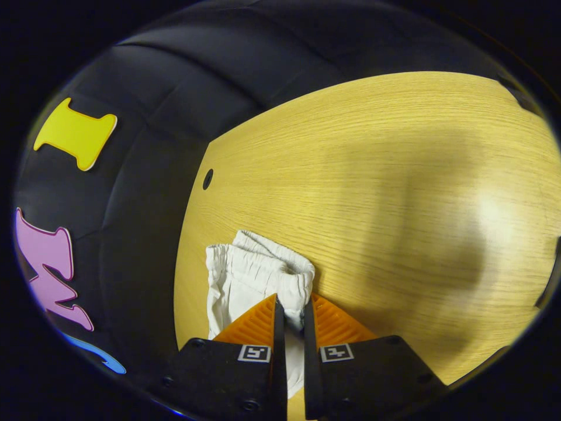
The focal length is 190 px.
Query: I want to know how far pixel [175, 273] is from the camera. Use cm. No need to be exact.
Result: 49cm
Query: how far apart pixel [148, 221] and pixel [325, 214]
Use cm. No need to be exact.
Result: 52cm
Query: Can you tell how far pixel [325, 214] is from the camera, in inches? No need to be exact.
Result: 6in
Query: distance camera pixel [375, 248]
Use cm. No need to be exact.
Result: 11cm
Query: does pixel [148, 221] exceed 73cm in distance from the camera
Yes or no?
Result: No
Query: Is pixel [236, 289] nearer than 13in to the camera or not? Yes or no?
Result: Yes
